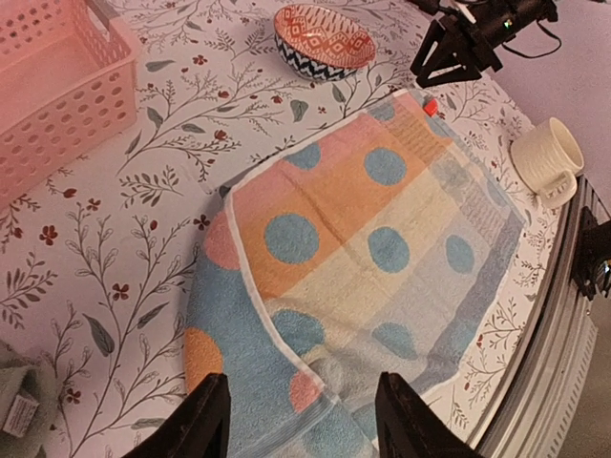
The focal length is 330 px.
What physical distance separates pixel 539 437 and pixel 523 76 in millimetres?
613

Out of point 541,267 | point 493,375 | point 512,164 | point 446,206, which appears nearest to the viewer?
point 493,375

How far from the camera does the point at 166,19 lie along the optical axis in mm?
328

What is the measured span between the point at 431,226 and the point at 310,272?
142 millimetres

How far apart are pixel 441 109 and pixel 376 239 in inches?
9.75

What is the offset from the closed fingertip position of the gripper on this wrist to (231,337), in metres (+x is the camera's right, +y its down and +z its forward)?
(-0.049, 0.025, 0.116)

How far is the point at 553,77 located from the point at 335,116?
48.9cm

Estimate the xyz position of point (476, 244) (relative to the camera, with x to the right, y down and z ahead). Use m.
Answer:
(0.194, 0.022, 0.326)

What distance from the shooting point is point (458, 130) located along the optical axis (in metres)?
0.403

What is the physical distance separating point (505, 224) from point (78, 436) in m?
0.480

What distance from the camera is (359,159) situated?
1.045ft

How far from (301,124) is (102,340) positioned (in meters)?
0.262

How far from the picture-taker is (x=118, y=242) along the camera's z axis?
0.220 metres

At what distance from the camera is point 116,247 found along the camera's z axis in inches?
8.60

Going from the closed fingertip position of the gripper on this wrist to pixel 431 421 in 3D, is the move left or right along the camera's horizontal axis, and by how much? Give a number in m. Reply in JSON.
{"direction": "right", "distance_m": 0.030}

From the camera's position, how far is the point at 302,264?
0.844ft

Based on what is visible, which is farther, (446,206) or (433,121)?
(433,121)

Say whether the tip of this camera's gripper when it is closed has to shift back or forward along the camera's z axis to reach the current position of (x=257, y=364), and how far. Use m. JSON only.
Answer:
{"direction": "forward", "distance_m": 0.118}

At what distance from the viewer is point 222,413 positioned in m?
0.090

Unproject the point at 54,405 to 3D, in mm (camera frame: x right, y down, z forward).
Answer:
(-168, 122, 152)

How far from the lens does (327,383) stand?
22.6 centimetres

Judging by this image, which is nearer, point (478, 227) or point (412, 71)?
point (478, 227)

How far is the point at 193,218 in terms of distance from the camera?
0.809 feet

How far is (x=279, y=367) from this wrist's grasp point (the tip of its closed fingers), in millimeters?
133

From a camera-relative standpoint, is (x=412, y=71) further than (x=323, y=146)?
Yes

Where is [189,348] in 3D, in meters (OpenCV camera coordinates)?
(-0.076, 0.083, 0.198)

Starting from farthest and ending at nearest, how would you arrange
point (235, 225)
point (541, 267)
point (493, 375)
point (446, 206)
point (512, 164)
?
point (512, 164) → point (541, 267) → point (446, 206) → point (493, 375) → point (235, 225)
